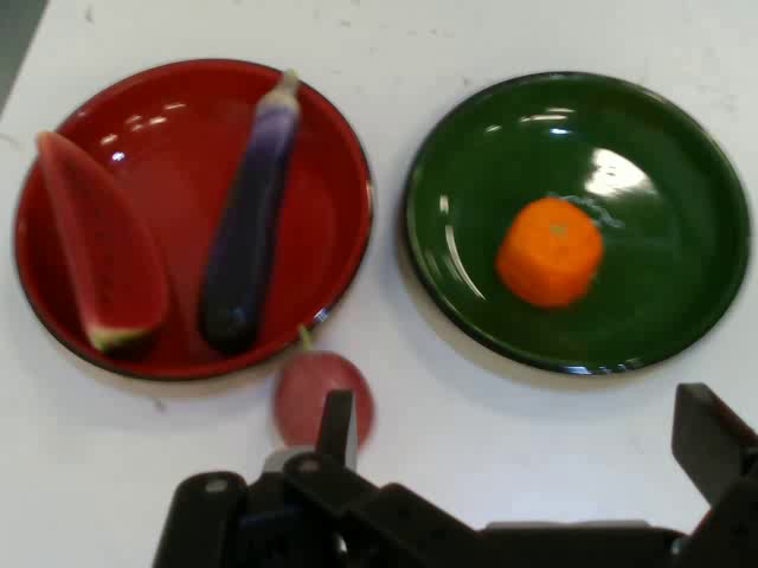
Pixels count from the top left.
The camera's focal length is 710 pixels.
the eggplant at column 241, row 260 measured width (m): 0.035
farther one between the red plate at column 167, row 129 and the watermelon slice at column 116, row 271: red plate
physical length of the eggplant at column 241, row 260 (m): 0.198
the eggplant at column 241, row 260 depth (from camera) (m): 0.462
